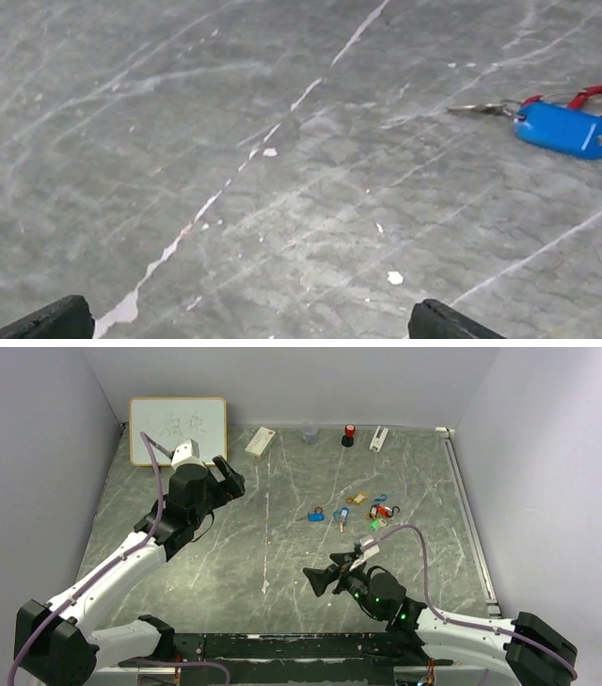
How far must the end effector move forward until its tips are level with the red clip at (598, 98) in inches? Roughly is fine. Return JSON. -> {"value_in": 6}
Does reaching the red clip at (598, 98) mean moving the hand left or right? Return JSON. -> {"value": "right"}
